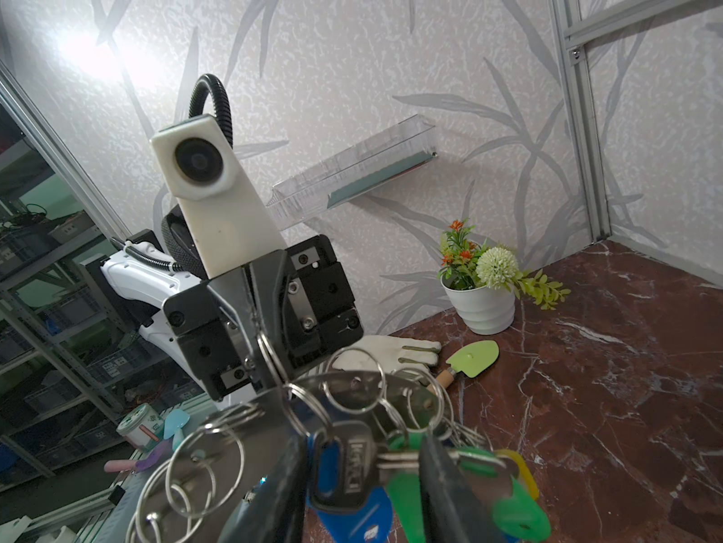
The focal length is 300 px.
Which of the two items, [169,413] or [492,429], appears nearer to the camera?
[492,429]

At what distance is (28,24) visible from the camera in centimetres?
58.3

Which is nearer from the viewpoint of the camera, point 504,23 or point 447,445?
point 447,445

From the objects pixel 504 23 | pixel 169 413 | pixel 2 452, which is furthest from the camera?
pixel 2 452

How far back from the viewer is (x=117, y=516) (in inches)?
25.30

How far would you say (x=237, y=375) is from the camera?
0.189 metres

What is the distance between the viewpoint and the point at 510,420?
0.442m

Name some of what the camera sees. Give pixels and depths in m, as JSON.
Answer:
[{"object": "white glove", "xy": [388, 350], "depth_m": 0.684}, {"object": "green trowel", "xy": [475, 354], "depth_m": 0.564}]

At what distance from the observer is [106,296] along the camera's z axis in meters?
0.381

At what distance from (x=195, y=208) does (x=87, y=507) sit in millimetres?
925

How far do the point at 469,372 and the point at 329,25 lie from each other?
66.0 centimetres

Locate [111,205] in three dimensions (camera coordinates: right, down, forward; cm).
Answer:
(-58.5, -14.5, 71.2)

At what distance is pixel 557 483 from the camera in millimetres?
356

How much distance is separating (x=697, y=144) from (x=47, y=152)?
1.190 m

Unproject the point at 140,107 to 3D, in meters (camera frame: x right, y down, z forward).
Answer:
(-0.462, -0.322, 0.638)

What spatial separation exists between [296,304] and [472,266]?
44.2 centimetres

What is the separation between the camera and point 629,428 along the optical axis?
14.53 inches

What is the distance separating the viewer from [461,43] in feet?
1.982
